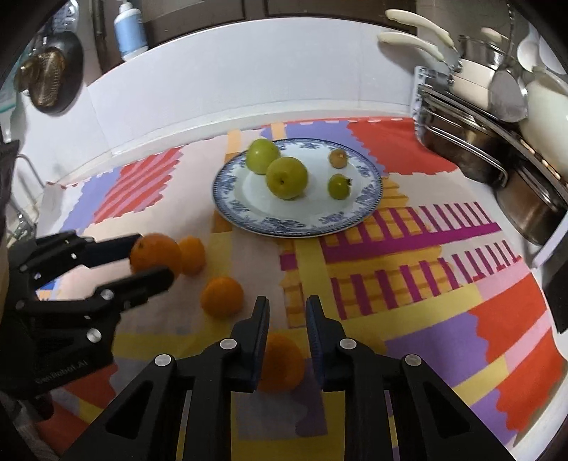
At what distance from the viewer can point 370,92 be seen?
35.9 centimetres

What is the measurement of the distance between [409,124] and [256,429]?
0.54 meters

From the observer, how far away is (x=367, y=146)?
342 millimetres

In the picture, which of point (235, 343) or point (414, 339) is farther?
point (414, 339)

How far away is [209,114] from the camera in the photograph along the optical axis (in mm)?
370

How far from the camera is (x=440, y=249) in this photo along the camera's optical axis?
19.6cm

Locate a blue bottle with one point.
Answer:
(130, 30)

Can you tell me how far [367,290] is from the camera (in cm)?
17.7

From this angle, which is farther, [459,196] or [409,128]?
[409,128]

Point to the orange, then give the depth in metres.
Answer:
(154, 254), 0.122 metres

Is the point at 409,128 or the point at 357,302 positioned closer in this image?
the point at 357,302

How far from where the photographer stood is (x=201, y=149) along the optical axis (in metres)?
0.38

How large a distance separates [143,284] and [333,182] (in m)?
0.21

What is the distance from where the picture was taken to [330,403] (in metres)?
0.12

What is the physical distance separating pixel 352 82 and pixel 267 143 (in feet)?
0.85

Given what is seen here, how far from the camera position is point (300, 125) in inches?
15.24

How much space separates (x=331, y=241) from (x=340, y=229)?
0.050 ft

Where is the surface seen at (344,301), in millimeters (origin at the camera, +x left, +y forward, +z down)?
(-47, 172, 48)

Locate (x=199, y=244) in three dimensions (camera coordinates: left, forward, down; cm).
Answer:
(8.2, 19.4, 0.1)
